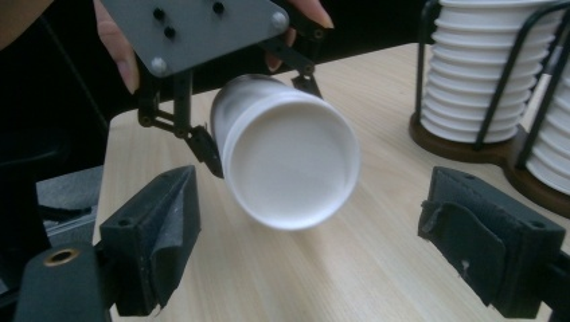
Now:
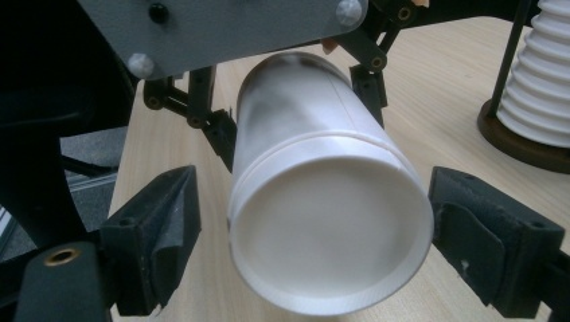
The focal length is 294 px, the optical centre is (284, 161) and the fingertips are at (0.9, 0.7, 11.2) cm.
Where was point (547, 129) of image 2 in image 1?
[457, 129]
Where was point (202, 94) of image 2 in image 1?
[184, 110]
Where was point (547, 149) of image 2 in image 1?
[458, 145]
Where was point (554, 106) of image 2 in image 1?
[458, 111]
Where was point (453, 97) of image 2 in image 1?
[390, 111]
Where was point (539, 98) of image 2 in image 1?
[446, 106]
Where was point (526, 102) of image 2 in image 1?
[438, 110]
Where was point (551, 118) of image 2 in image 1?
[458, 121]
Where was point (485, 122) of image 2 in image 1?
[414, 129]
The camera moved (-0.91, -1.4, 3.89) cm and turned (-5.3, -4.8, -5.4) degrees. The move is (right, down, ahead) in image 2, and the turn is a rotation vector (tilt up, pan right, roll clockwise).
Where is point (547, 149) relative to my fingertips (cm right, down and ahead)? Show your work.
In image 1: (458, 145)
Lens distortion: small
Without the rotation = (458, 145) rotated by (5.3, 4.8, 5.4) degrees = (497, 135)
Shift in x = 497 - 547 = -50 px
Pixels from centre = 497 - 284 = 213 px
Depth = (focal length · move right - pixels from centre · move ahead) / shift = (294 · (-0.91) - 213 · 3.89) / (-50) = (-267.54 - 828.57) / (-50) = -1096.11 / (-50) = 21.9 cm
Right of the camera ≈ 19.9 cm
Down from the camera ≈ -0.9 cm
Offset = (right, down, depth) - fingertips = (19.9, -0.9, 21.9) - (0.9, 0.7, 11.2) = (19.0, -1.6, 10.7) cm
Would closing now pinch that exact spot? no
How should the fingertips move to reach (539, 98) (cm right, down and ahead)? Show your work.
In image 1: (446, 106)
Lens distortion: small
Without the rotation = (446, 106) rotated by (5.3, 4.8, 5.4) degrees = (490, 92)
Shift in x = 490 - 539 = -49 px
Pixels from centre = 490 - 284 = 206 px
Depth = (focal length · move right - pixels from centre · move ahead) / shift = (294 · (-0.91) - 206 · 3.89) / (-49) = (-267.54 - 801.34) / (-49) = -1068.88 / (-49) = 21.8 cm
Right of the camera ≈ 19.2 cm
Down from the camera ≈ -4.7 cm
Offset = (right, down, depth) - fingertips = (19.2, -4.7, 21.8) - (0.9, 0.7, 11.2) = (18.3, -5.4, 10.6) cm
Would closing now pinch that exact spot? no
